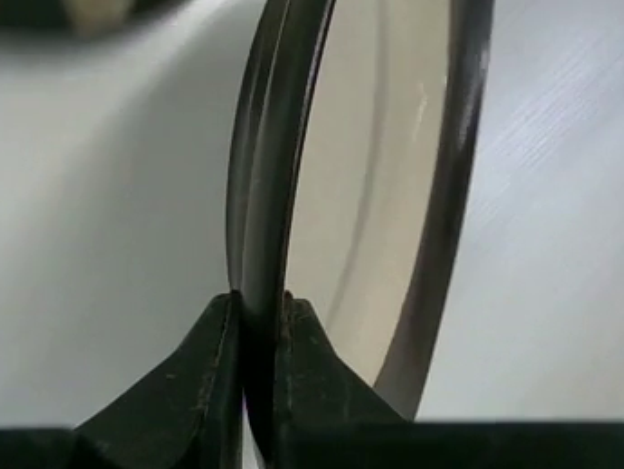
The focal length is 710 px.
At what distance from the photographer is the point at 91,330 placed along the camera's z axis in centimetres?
32.5

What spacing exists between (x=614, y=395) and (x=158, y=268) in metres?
0.260

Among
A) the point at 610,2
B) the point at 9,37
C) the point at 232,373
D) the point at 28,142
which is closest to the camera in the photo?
the point at 232,373

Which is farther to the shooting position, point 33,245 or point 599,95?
point 599,95

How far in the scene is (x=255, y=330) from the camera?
12.3 cm

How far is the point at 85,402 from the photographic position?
329mm

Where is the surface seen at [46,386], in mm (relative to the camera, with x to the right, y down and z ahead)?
(-122, 70, 323)

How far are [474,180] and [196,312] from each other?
0.153m

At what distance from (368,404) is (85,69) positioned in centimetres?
26.2

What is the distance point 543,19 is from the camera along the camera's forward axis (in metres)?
0.358

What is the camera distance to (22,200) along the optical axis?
0.311 m

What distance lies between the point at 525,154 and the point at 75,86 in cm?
22.3

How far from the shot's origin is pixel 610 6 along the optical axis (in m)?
0.366

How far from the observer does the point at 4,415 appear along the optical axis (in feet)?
1.051

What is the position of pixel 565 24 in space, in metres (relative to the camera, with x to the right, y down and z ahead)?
(0.129, -0.107, 0.361)

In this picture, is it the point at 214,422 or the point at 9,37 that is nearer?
the point at 214,422

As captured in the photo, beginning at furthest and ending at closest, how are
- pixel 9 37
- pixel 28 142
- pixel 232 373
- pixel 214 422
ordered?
pixel 28 142 > pixel 9 37 > pixel 232 373 > pixel 214 422

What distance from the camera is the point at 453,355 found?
1.216 feet

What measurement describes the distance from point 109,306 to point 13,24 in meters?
0.129

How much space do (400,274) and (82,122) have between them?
163 mm

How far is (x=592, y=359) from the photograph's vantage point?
39.1 centimetres

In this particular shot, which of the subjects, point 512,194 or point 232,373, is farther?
point 512,194

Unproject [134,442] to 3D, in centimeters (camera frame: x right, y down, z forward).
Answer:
(-1.9, 2.2, 7.6)
